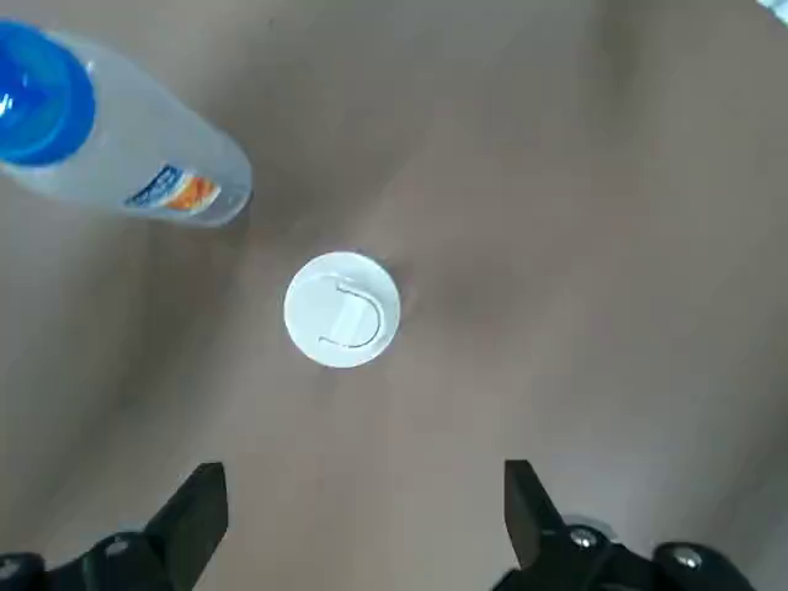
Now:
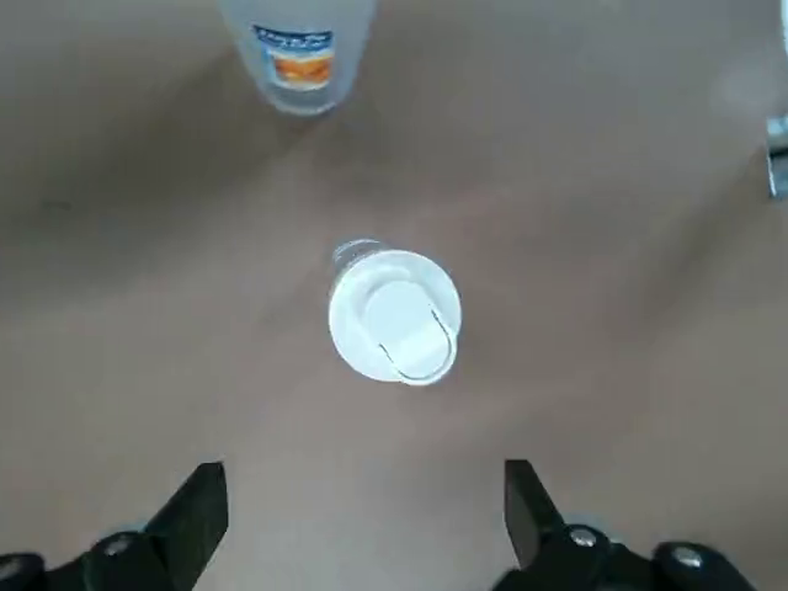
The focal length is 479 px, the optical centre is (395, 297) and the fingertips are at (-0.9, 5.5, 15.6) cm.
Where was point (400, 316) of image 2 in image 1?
[320, 306]
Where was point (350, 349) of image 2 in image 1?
[310, 349]
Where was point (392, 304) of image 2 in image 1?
[308, 302]
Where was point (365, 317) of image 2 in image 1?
[296, 322]
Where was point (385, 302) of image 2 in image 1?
[302, 303]
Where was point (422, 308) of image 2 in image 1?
[334, 291]
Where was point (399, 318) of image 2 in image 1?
[320, 308]
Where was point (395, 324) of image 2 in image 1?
[321, 315]
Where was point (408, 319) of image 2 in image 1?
[327, 306]
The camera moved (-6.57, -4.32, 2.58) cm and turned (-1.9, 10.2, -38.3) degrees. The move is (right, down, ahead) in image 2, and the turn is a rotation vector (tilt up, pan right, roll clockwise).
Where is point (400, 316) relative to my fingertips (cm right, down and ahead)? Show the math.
Match in image 1: (320, 306)
Lens distortion: small
With the camera's turn undone = (320, 306) rotated by (1.9, -10.2, 38.3) degrees = (252, 212)
Parallax in x = 252 - 400 = -148 px
Pixels from centre = 252 - 395 = -143 px
Depth = (focal length * move right - pixels from centre * move ahead) / parallax = (479 * (-6.57) - (-143) * 2.58) / (-148) = (-3147.03 - (-368.94)) / (-148) = -2778.09 / (-148) = 18.8 cm
Right of the camera = (x - centre x) * depth / focal length = (400 - 395) * 18.8 / 479 = 0.2 cm
Down from the camera = (y - centre y) * depth / focal length = (316 - 297) * 18.8 / 479 = 0.7 cm
Offset = (right, down, depth) - fingertips = (0.2, 0.7, 18.8) - (-0.9, 5.5, 15.6) = (1.1, -4.8, 3.2) cm
Between the fingers? no
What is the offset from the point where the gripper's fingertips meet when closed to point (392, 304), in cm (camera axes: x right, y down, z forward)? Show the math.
Match in image 1: (308, 302)
Lens distortion: small
With the camera's turn undone = (308, 302) rotated by (1.9, -10.2, 38.3) degrees = (244, 201)
Parallax in x = 244 - 392 = -148 px
Pixels from centre = 244 - 395 = -151 px
Depth = (focal length * move right - pixels from centre * move ahead) / parallax = (479 * (-6.57) - (-151) * 2.58) / (-148) = (-3147.03 - (-389.58)) / (-148) = -2757.45 / (-148) = 18.6 cm
Right of the camera = (x - centre x) * depth / focal length = (392 - 395) * 18.6 / 479 = -0.1 cm
Down from the camera = (y - centre y) * depth / focal length = (304 - 297) * 18.6 / 479 = 0.3 cm
Offset = (right, down, depth) - fingertips = (-0.1, 0.3, 18.6) - (-0.9, 5.5, 15.6) = (0.8, -5.2, 3.0) cm
Between the fingers? no
